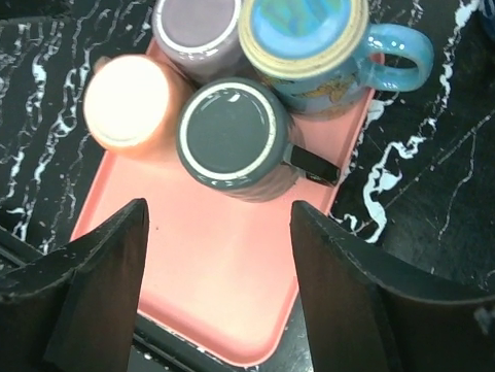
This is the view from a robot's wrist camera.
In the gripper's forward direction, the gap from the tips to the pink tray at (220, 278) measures 0.066 m.
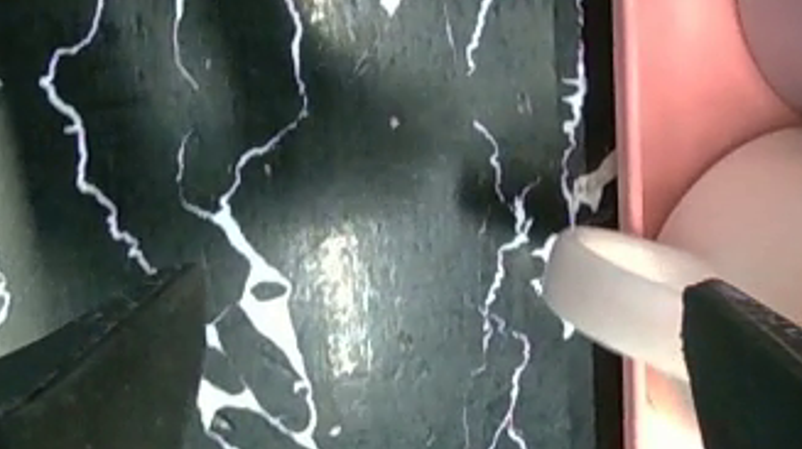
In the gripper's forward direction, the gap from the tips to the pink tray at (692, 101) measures 0.074 m.
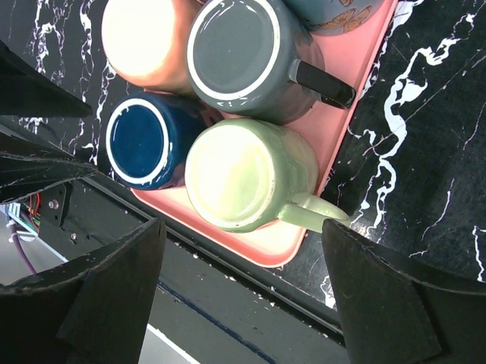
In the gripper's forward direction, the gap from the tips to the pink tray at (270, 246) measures 0.061 m.
